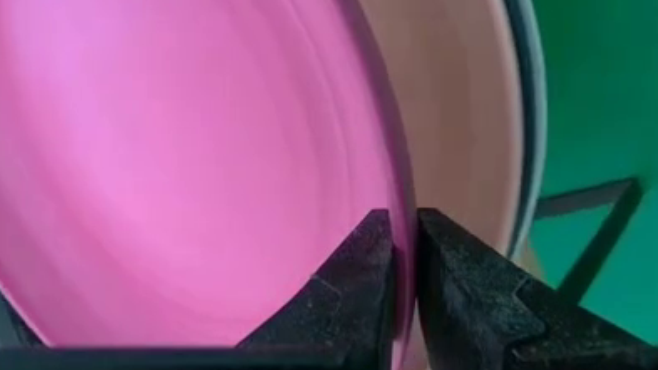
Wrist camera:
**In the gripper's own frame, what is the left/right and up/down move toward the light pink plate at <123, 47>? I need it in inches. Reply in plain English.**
The in-plane displacement from the gripper axis to the light pink plate at <123, 47> amounts to 3.3 inches to the left and 1.0 inches up.

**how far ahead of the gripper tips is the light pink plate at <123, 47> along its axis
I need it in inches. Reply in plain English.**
The gripper's remaining advance to be level with the light pink plate at <123, 47> is 2.6 inches.

